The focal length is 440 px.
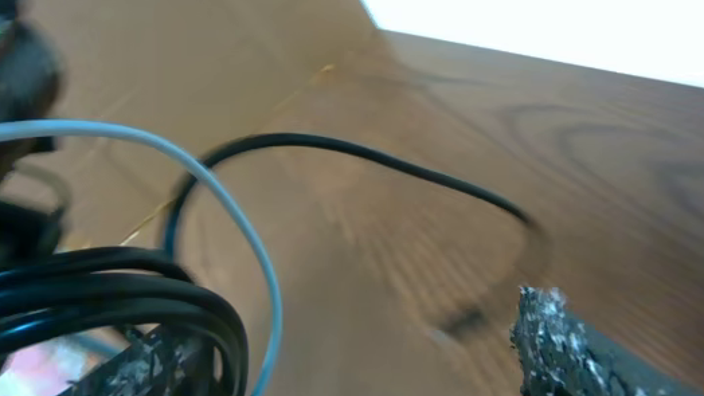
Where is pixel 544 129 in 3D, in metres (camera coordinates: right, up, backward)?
(0.215, 0.077, -0.481)

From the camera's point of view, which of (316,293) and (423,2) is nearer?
(316,293)

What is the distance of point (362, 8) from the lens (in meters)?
0.90

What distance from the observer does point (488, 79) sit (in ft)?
1.98

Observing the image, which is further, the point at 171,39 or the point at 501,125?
the point at 171,39

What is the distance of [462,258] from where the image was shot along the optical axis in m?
0.43

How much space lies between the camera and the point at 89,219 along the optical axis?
90.2 centimetres

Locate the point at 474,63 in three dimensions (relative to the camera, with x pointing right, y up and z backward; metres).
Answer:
(0.185, 0.202, -0.647)

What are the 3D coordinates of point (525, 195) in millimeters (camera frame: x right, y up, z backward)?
(175, 3, -438)

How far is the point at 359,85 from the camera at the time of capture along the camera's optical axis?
81.4 centimetres

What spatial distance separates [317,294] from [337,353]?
86 millimetres

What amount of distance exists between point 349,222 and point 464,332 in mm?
226

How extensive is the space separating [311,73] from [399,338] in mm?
670

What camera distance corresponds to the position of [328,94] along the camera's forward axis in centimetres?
85.9

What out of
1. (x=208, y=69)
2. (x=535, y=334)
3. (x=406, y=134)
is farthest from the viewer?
(x=208, y=69)

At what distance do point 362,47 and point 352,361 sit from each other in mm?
700

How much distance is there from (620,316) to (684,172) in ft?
0.47

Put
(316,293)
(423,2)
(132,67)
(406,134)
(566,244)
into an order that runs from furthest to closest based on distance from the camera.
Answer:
(132,67)
(423,2)
(406,134)
(316,293)
(566,244)

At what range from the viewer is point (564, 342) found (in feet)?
0.23

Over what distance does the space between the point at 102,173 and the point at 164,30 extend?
313 millimetres

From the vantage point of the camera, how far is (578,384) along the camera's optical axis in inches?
2.69

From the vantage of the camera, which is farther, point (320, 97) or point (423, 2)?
point (320, 97)

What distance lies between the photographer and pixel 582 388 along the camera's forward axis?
6.7cm
